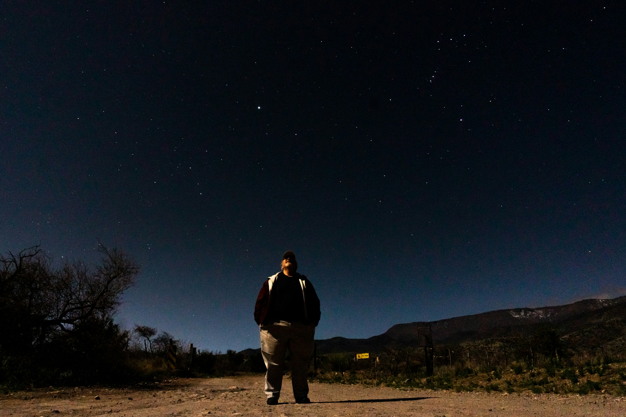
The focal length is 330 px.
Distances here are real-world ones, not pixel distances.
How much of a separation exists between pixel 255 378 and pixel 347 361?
5.77 metres

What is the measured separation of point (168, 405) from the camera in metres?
4.53

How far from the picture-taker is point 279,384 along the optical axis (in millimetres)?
3848

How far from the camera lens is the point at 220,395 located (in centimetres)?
580

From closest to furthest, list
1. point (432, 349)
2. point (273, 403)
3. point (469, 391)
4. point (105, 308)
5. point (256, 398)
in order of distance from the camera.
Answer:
point (273, 403) < point (256, 398) < point (469, 391) < point (105, 308) < point (432, 349)

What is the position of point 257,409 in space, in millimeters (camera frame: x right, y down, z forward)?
(-545, 1978, 3240)

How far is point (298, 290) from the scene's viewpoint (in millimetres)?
4047

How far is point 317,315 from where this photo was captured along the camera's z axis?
408 cm

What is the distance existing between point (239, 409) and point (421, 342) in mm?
14262

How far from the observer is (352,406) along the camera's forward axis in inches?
142

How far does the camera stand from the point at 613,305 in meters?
58.7

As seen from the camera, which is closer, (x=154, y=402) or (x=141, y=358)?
(x=154, y=402)

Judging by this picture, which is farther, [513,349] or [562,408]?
[513,349]

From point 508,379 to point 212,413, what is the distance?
8524 mm

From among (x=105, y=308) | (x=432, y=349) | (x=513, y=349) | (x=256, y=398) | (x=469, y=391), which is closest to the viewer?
(x=256, y=398)

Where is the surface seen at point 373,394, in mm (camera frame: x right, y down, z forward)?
(1283, 3979, 7043)

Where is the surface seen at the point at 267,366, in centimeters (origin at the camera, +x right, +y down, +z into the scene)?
(-53, 184, 385)

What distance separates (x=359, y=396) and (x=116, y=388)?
19.9ft

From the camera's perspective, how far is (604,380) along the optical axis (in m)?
6.52

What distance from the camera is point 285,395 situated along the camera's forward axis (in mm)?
6074

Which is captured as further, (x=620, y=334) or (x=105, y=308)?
(x=620, y=334)

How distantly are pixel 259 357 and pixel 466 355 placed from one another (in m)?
16.9

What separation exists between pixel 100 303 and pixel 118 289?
70 cm
